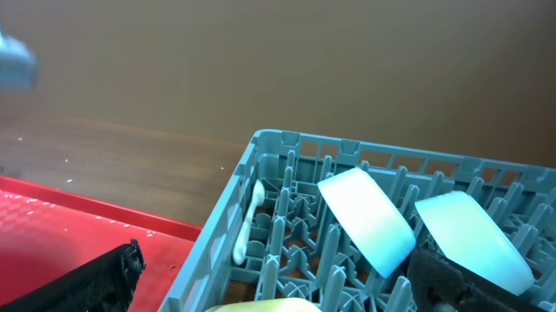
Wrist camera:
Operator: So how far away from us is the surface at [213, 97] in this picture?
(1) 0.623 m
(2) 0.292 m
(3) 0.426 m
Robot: 1
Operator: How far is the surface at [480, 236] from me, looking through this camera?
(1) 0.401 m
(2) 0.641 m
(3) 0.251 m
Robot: 3
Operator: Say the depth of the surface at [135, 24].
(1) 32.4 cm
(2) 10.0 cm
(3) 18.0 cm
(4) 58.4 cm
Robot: 4
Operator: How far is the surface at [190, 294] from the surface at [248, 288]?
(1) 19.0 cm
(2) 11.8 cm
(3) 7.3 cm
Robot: 2
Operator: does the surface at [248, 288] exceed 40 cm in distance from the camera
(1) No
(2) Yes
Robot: 1
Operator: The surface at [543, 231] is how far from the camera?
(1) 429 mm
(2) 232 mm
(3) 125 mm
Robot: 1
